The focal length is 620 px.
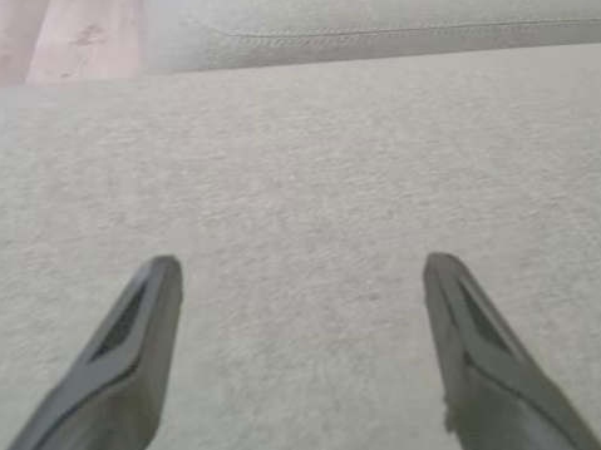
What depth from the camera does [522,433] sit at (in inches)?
2.91

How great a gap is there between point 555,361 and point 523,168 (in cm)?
9.7

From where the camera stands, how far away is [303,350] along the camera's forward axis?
16.2 centimetres

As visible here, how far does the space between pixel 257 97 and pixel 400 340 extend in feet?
0.560

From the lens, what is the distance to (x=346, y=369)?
0.157m

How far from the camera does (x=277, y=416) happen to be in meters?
0.146

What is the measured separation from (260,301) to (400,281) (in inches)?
1.67

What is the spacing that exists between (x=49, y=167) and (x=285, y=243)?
4.11 inches

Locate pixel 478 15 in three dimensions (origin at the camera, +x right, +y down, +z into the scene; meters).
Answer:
(0.158, -0.186, 0.545)

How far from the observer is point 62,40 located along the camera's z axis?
1.392m

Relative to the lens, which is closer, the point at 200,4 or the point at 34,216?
the point at 34,216

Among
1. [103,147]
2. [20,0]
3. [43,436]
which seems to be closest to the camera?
[43,436]

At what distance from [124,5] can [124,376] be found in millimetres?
1704

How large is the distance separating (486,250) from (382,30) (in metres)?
0.374

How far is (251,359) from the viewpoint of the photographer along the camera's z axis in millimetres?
160

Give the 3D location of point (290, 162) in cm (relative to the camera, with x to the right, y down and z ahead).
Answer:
(-0.4, -2.4, 23.9)

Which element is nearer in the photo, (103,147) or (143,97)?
(103,147)

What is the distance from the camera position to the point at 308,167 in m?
0.235

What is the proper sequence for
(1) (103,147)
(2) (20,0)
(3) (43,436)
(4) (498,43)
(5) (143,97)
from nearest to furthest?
1. (3) (43,436)
2. (1) (103,147)
3. (5) (143,97)
4. (4) (498,43)
5. (2) (20,0)

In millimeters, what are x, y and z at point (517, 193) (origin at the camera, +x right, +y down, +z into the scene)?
(78, -11, 221)

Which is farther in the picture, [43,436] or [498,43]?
[498,43]

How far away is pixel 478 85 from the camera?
313 millimetres

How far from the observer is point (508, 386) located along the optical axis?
7.8 centimetres
